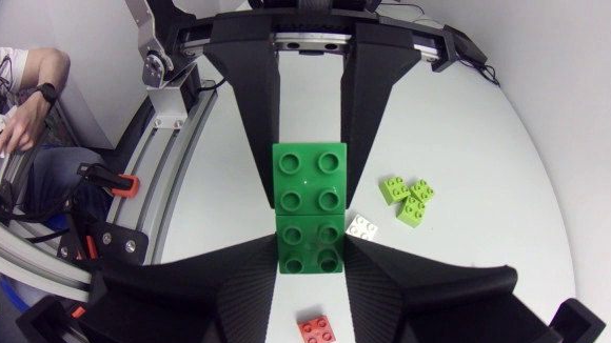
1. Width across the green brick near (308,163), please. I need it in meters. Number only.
0.032
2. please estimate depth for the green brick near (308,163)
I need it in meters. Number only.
0.107
